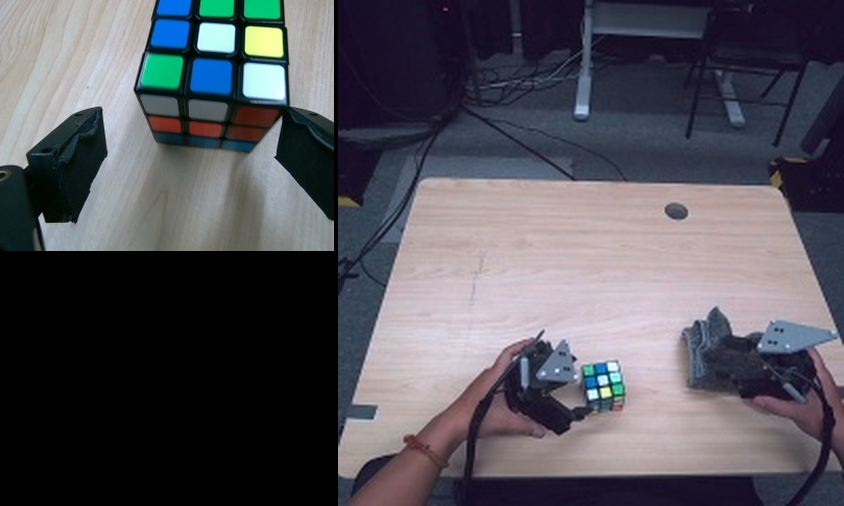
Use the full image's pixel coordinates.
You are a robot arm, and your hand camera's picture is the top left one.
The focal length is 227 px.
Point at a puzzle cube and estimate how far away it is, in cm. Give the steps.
Pixel: (213, 78)
Endpoints: (138, 75), (287, 75)
Span in the image = 287 − 138 = 149 px
Actual span ≈ 5.3 cm
Distance = focal length × actual span / span in the image = 227 × 5.3 / 149 = 8.1 cm
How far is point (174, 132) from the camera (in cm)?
11.7
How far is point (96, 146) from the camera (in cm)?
9.1
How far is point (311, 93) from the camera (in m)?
0.14
